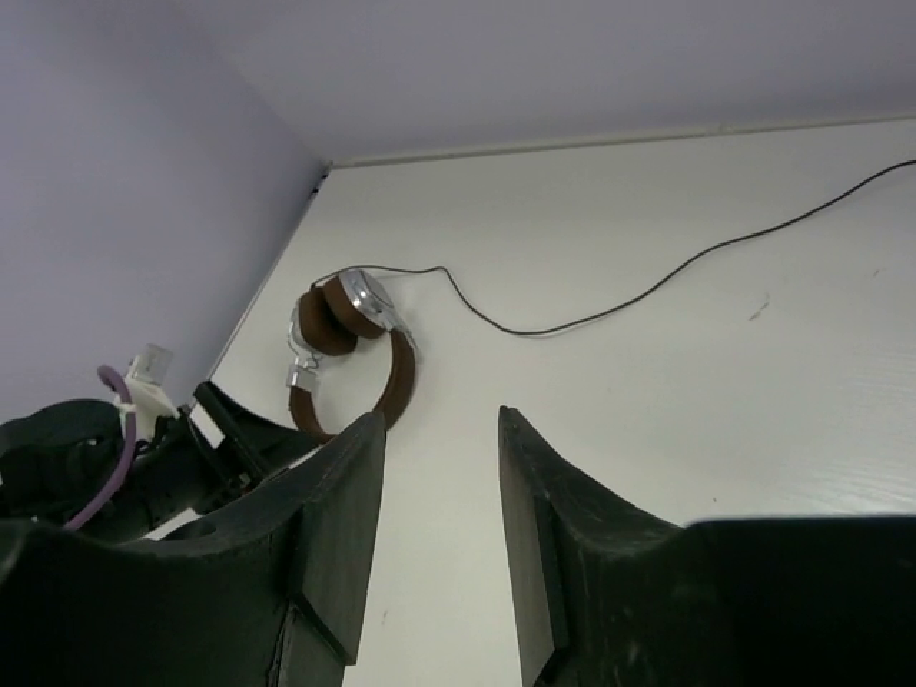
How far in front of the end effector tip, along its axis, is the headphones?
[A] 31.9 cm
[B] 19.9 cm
A
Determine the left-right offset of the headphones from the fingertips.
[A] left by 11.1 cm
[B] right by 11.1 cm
A
